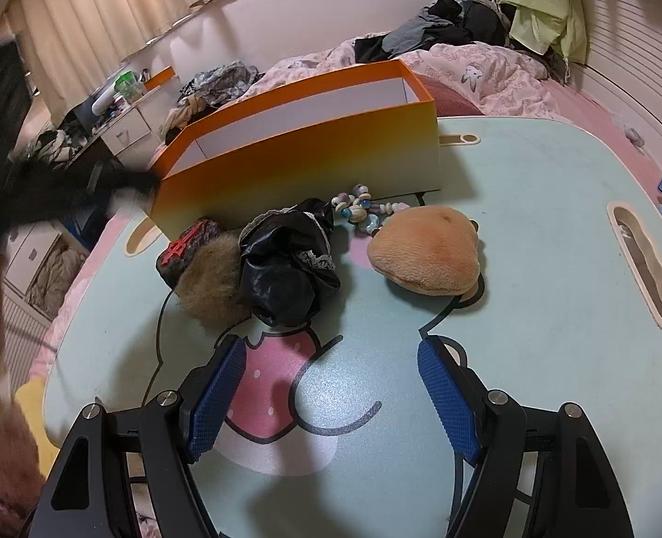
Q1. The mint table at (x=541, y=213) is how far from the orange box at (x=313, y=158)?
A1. 15.0 centimeters.

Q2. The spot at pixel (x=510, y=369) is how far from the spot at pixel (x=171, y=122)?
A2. 157.4 centimeters.

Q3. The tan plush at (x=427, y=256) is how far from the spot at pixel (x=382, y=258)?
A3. 2.1 centimeters.

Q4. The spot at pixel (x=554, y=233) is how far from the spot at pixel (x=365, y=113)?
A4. 13.3 centimeters.

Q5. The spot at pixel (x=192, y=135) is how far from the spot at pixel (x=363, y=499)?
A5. 34.3 centimeters.

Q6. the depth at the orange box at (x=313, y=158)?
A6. 16.2 centimeters.

